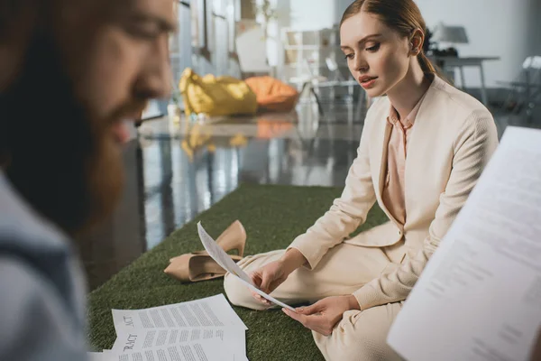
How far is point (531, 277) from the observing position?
0.50 meters

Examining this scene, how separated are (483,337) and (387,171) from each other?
33.2 inches

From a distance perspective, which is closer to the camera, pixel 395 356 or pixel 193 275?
pixel 395 356

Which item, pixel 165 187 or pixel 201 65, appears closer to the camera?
pixel 165 187

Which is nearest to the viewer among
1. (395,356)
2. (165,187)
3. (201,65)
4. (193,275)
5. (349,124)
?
(395,356)

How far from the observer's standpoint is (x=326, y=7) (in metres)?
9.66

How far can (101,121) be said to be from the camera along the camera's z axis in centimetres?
29

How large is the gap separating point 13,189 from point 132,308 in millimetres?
1357

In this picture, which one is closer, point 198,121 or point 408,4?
point 408,4

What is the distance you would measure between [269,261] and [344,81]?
7.26 meters

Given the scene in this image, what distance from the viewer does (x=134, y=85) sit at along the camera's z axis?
299mm

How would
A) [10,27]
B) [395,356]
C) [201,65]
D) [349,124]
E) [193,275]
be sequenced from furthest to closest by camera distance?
[201,65] > [349,124] > [193,275] > [395,356] > [10,27]

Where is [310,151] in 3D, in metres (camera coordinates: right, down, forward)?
(0.30, -0.22, 4.30)

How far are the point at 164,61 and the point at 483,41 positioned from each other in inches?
371

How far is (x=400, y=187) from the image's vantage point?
1324 millimetres

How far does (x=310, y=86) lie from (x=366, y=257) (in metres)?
7.14

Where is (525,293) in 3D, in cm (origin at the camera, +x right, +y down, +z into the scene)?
(22, 10, 50)

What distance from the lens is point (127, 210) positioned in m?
2.64

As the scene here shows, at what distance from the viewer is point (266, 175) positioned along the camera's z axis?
3.42m

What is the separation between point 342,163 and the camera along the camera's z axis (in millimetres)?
3770

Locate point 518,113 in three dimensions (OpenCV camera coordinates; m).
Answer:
(3.00, -0.81, 7.05)

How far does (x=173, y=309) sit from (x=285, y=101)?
648 centimetres

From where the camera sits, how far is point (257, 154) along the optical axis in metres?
4.14
